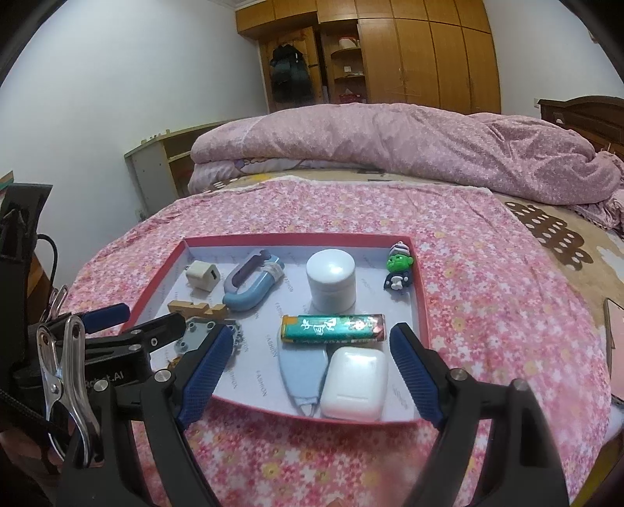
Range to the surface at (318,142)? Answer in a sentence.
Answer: Relative to the camera, the surface at (318,142) sits at a depth of 65 cm.
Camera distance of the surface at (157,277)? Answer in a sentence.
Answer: The surface at (157,277) sits 24 cm from the camera.
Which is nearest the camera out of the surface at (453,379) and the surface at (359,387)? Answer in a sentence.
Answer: Measured from the camera, the closer of the surface at (453,379) and the surface at (359,387) is the surface at (453,379).
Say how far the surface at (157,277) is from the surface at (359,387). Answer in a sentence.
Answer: From the surface at (157,277) to the surface at (359,387) it is 25 cm.
